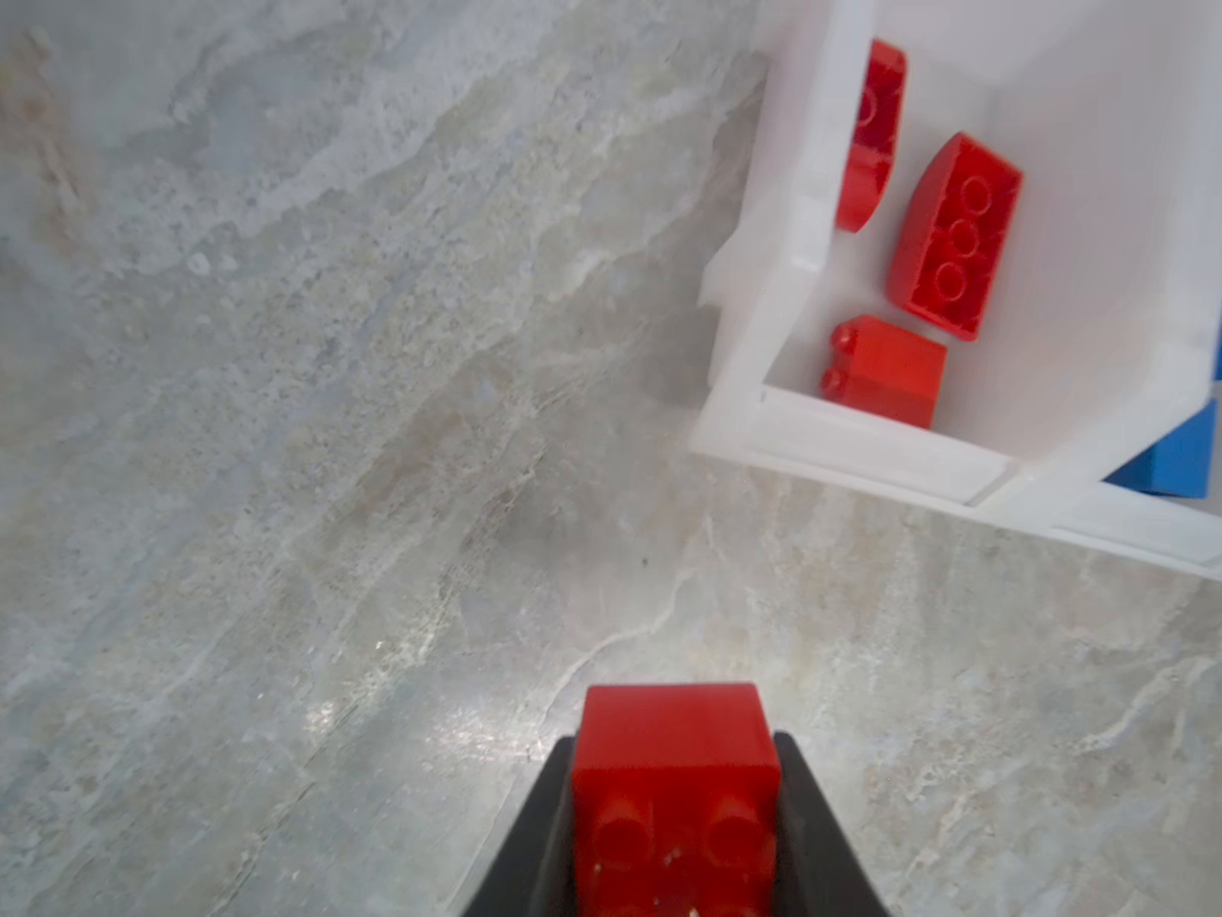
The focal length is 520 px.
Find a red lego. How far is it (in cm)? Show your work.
Position in the image: (954, 234)
Edges: (905, 219), (1002, 248)
Apparent size = sqrt((1002 - 905)**2 + (248 - 219)**2) = 101 px
Actual size ~ 3.6 cm
Depth = focal length * actual size / apparent size = 520 * 3.6 / 101 = 18.5 cm
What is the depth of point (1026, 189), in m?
0.187
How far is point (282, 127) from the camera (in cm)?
15.8
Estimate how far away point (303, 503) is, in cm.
16.1
